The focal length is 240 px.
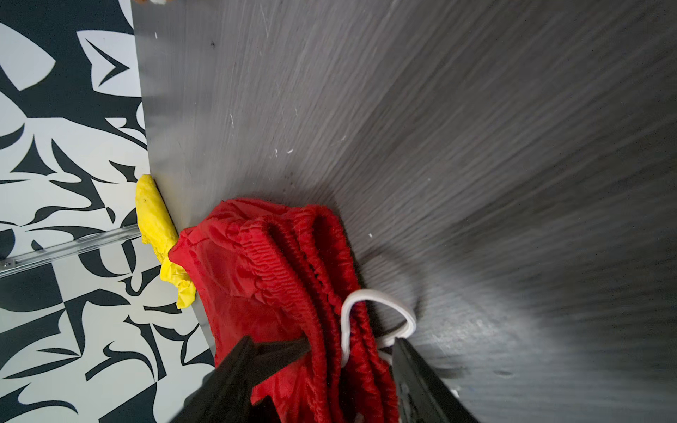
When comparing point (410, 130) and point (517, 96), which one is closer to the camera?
point (517, 96)

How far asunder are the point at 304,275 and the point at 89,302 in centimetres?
94.0

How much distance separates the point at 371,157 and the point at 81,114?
628 mm

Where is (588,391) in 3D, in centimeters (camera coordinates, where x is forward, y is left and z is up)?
(8.3, -9.3, -5.9)

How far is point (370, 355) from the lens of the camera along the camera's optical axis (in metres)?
0.142

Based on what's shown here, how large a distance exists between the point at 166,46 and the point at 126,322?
31.73 inches

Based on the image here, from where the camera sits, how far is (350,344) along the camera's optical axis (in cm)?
14.2

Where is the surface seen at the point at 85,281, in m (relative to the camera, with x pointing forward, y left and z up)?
(0.741, 0.750, -0.200)

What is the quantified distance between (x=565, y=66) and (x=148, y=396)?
1.018 metres

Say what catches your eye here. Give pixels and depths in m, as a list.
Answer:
- shorts (263, 263): 0.155 m

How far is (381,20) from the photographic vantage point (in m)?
0.099

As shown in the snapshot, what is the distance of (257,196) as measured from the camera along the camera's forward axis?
233 mm

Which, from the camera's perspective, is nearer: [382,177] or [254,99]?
[382,177]

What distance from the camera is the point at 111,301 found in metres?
0.750

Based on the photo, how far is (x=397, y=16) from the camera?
0.095 metres

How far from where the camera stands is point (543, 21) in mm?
67

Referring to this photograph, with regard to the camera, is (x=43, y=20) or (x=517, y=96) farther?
(x=43, y=20)

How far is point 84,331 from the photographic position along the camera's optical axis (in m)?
0.692
